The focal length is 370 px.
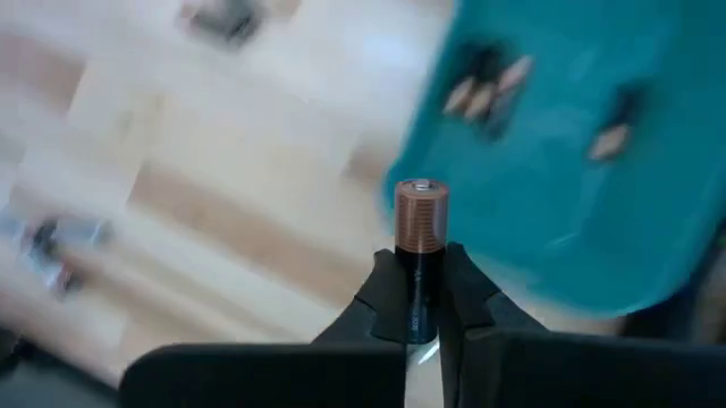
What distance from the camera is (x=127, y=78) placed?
0.925 feet

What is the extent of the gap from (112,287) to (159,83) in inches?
6.53

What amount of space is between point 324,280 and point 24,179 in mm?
261

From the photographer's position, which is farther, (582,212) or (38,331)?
(38,331)

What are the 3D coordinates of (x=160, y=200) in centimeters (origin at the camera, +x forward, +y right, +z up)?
(28.4, -16.1, 0.6)

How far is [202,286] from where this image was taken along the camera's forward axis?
11.14 inches

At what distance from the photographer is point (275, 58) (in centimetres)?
26.8

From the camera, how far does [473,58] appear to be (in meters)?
0.246

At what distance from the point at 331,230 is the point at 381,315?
0.204m

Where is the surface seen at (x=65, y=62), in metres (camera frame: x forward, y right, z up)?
(0.287, -0.239, 0.115)

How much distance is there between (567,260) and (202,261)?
26.0 cm

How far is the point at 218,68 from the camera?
27.3 cm

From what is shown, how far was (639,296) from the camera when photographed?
0.177 m

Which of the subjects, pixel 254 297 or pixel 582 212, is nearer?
pixel 582 212

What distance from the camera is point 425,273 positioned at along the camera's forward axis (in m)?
0.088

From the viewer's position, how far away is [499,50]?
0.246 meters

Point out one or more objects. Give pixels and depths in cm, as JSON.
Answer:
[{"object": "battery", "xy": [422, 215], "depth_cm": 8.8}, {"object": "bin", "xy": [590, 113], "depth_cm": 24.0}]
